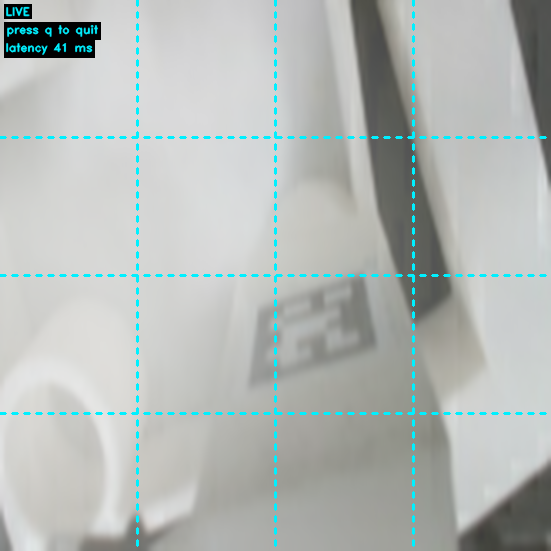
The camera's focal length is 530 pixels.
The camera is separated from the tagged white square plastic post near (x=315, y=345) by 8.2 centimetres.
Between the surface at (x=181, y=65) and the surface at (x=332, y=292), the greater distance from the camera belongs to the surface at (x=181, y=65).
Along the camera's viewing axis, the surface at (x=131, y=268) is 15.1 centimetres out.
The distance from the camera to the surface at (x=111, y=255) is 15.0 centimetres.
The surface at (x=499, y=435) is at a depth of 12.7 centimetres.
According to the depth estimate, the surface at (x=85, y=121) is 14.4 centimetres from the camera.
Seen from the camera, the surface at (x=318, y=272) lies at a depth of 10.3 centimetres.
